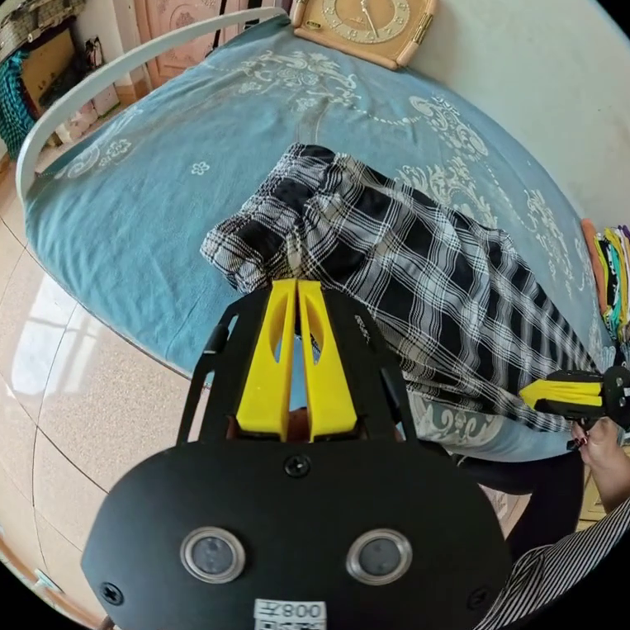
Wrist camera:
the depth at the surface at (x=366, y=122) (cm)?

39.6cm, roughly.

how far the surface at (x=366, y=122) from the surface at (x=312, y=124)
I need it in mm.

roughly 137mm

